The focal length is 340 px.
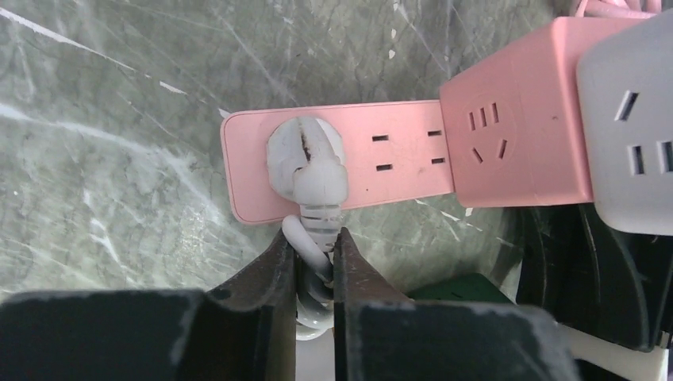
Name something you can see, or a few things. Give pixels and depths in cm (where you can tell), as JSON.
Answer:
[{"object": "pink power strip", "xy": [396, 155], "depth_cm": 15.8}, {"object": "plug", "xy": [305, 155], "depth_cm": 12.3}, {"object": "white cord", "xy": [296, 235]}]

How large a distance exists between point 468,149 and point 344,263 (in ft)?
0.282

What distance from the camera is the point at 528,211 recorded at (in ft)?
0.718

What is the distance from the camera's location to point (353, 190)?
0.494ft

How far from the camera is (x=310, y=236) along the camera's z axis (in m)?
0.122

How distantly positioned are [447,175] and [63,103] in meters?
0.182

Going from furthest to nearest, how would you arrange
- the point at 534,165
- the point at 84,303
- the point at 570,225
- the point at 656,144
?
the point at 570,225 → the point at 534,165 → the point at 656,144 → the point at 84,303

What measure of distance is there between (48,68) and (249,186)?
0.356ft

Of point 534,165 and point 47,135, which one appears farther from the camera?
point 47,135

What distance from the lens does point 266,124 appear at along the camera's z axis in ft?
0.447

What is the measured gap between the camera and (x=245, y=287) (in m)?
0.081

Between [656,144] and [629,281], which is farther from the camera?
[629,281]

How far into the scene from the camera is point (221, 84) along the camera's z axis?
0.172 metres

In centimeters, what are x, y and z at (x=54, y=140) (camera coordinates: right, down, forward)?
(-13.1, -2.5, 15.8)

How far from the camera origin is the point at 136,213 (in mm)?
179

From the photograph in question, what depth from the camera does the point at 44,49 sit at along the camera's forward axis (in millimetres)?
147

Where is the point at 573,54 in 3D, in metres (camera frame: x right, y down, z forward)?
(0.077, -0.045, 0.110)

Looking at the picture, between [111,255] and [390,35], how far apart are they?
0.192 m
